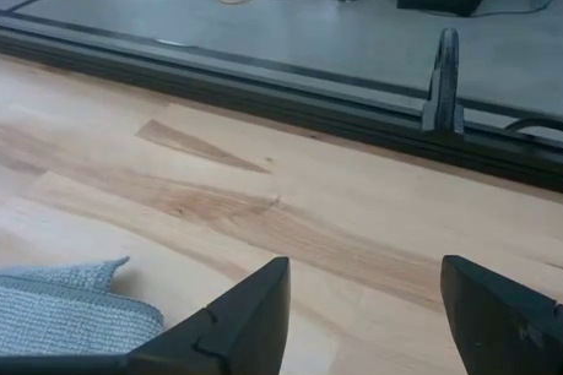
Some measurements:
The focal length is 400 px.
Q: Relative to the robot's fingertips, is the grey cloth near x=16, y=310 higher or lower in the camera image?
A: lower
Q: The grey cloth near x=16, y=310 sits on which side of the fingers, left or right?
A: left
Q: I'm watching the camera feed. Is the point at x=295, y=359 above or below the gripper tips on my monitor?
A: below
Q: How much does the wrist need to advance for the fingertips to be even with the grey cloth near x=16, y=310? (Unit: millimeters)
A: 40
